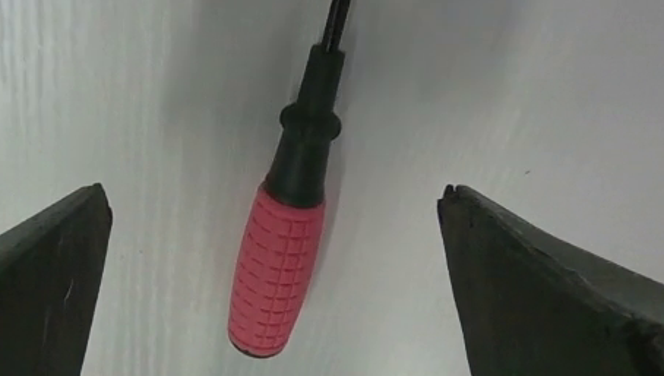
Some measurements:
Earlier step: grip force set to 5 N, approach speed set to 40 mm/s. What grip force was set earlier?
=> 5 N
From where the camera stands, is the surface at <512, 346> or the screwdriver @ <278, 272> closer?
=> the surface at <512, 346>
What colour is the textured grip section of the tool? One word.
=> Red
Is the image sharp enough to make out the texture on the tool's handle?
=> Yes, it's a little soft but the grid pattern on the grip is still visible.
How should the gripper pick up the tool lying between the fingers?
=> Align the jaws across the handle and close gently around the textured grip so it doesn't roll or slip.
